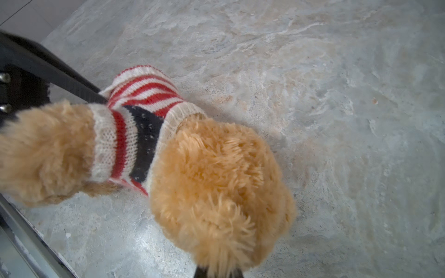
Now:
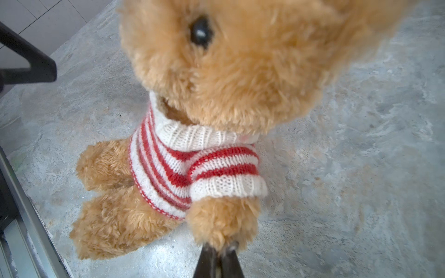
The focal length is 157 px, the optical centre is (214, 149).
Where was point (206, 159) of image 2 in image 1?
moved
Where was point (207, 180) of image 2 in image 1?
moved
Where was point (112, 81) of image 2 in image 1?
hidden
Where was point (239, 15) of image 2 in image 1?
moved
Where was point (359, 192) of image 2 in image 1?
[305, 158]
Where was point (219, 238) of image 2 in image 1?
moved
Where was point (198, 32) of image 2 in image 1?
moved
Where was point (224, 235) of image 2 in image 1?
moved
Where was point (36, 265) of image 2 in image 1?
[29, 263]
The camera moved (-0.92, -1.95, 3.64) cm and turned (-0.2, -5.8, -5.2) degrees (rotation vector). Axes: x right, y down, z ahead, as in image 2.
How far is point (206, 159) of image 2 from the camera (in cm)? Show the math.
In image 1: it moved, so can't triangulate
Depth by eye ≈ 9.8 cm
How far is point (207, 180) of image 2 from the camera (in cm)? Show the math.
In image 1: it moved, so can't triangulate
Depth by eye ≈ 8.8 cm
